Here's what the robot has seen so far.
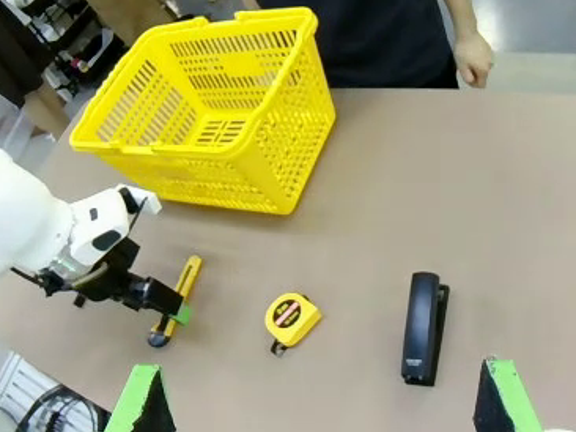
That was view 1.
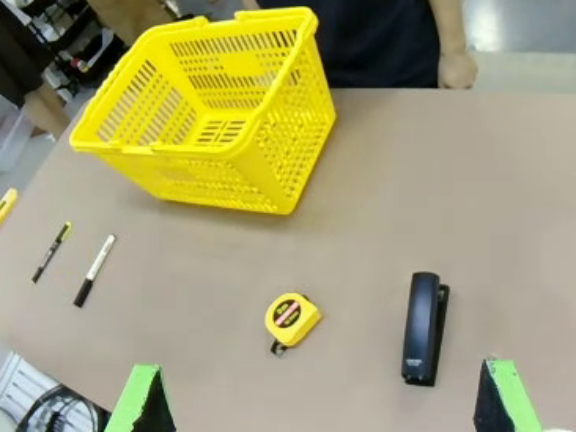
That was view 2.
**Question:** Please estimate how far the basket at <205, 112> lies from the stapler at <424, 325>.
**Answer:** 23.6 inches.

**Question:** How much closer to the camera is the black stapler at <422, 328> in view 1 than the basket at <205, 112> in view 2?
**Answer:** 16.9 inches.

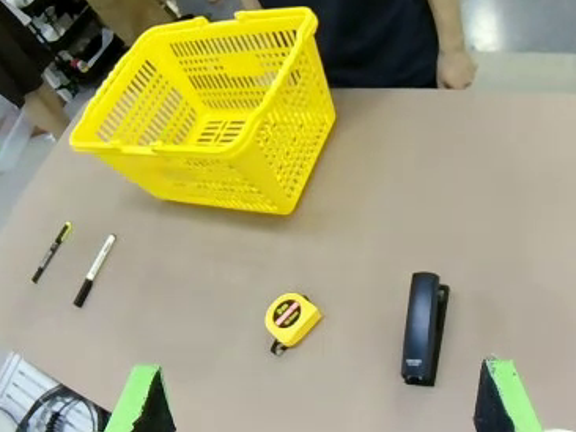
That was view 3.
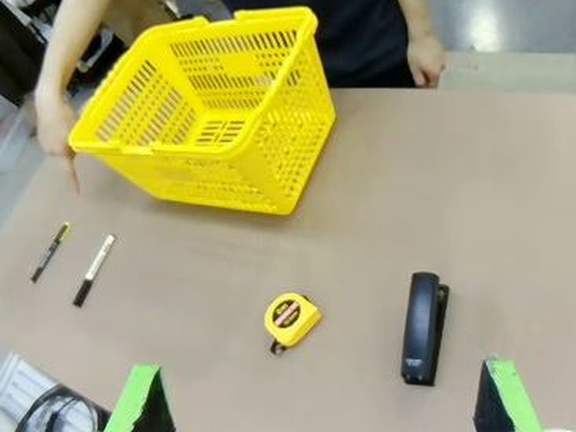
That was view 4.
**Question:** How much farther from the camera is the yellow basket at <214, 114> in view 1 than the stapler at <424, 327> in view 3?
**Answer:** 16.8 inches.

